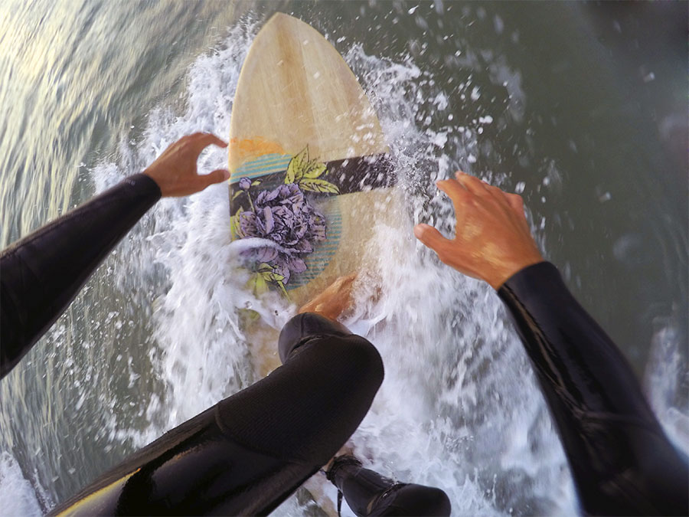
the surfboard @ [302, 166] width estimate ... 0.44 m
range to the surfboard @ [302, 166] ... 1.56 m
